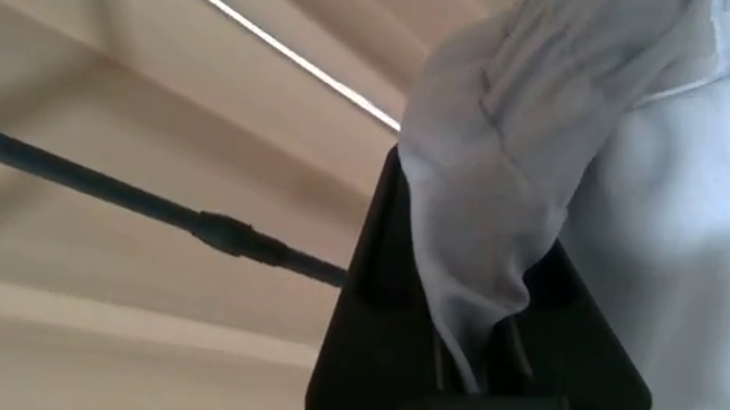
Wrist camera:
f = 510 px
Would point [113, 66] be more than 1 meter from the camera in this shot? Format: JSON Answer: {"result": false}
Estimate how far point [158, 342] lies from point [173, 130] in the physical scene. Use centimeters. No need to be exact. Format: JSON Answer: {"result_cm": 36}
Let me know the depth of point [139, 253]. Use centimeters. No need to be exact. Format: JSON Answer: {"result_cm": 66}
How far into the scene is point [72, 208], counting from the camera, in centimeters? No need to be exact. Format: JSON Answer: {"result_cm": 60}
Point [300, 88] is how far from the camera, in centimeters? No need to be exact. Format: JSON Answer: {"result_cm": 60}
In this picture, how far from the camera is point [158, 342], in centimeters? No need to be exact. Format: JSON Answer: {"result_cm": 79}
